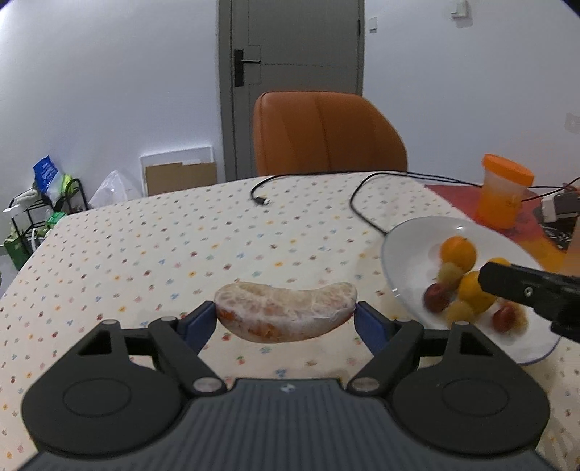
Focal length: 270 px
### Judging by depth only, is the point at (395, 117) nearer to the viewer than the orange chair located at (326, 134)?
No

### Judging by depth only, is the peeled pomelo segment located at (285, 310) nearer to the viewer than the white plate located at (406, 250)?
Yes

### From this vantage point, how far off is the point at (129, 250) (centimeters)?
29.7 cm

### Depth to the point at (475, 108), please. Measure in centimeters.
73.6 cm

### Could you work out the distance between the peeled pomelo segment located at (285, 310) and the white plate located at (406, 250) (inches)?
7.1 in

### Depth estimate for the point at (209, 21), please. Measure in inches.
43.1 in

